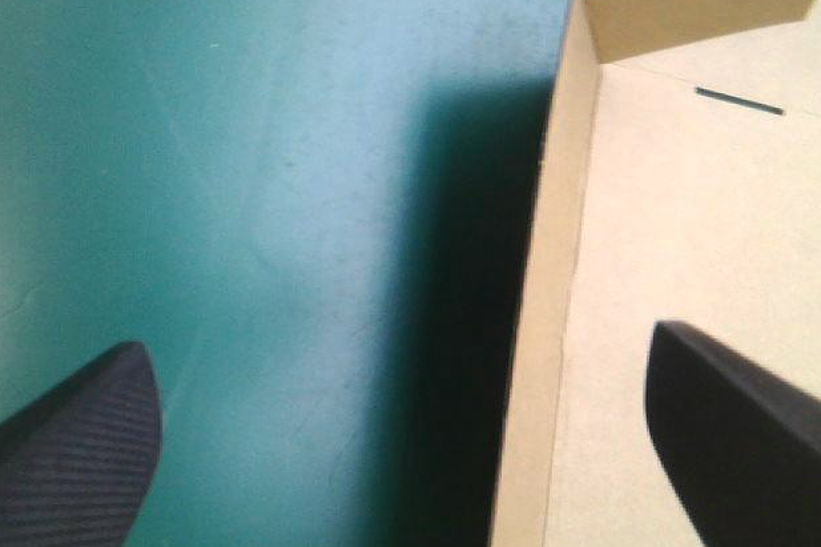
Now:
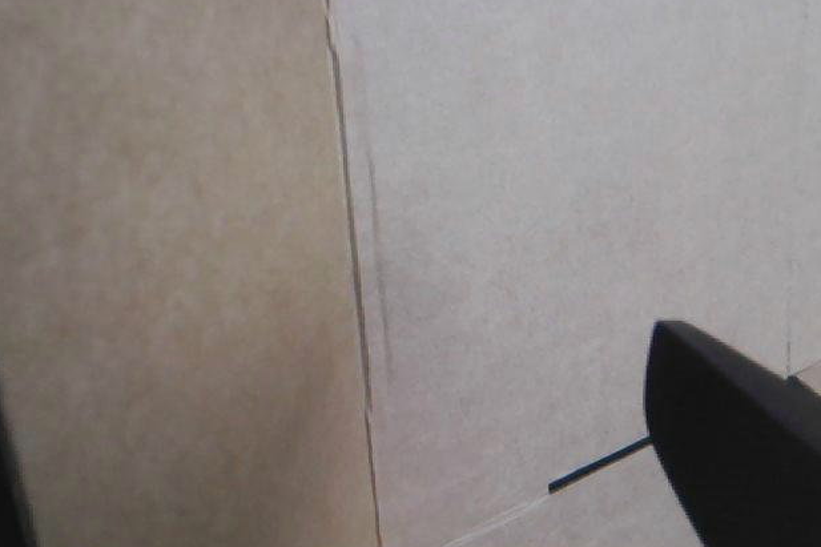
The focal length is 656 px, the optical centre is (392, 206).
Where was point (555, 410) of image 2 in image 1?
out of view
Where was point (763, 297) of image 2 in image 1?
out of view
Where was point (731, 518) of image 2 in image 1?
on the gripper
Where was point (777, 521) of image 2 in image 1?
on the gripper
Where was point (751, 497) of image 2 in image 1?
on the gripper
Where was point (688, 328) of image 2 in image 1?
on the gripper
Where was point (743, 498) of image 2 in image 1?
on the gripper
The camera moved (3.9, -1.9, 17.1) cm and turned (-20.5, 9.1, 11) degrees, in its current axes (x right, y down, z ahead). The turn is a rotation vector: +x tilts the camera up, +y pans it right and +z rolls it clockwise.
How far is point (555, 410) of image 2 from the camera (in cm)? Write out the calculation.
Same point in image 1: out of view, so can't triangulate
Estimated depth ≈ 21.0 cm
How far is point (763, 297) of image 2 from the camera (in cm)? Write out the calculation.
Same point in image 1: out of view, so can't triangulate
Estimated depth ≈ 25.7 cm
